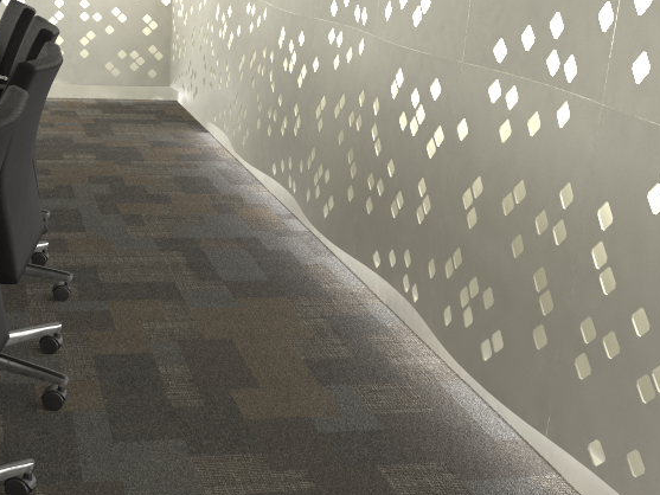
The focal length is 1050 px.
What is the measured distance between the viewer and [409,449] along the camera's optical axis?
222 centimetres

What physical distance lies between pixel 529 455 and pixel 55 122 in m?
3.99

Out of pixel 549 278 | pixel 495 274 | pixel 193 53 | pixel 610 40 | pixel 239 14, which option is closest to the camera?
pixel 610 40

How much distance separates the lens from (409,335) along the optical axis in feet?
9.47

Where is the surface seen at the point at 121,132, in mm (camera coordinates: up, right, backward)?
(605, -1091, -5457)

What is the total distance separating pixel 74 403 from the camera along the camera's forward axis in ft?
7.49

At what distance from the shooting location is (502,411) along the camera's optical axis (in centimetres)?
242

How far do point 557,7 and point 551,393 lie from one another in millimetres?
742

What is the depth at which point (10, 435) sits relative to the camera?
83.1 inches

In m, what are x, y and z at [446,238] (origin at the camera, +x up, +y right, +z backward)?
(0.02, 0.27, -2.54)

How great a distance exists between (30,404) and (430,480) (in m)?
0.88

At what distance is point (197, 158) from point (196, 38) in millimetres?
950

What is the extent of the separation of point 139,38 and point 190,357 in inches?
161

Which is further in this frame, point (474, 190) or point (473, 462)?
point (474, 190)

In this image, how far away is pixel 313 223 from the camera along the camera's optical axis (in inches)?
138

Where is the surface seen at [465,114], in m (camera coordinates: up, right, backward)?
(0.30, 0.30, -2.46)

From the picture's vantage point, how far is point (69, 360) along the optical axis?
8.25 ft

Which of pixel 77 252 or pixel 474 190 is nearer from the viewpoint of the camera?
pixel 474 190

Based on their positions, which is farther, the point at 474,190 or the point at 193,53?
the point at 193,53

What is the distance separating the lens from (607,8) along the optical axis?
2034 mm

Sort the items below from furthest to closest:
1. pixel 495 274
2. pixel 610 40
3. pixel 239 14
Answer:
pixel 239 14, pixel 495 274, pixel 610 40

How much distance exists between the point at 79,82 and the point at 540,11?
4570 mm

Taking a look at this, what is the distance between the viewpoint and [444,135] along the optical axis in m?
2.55
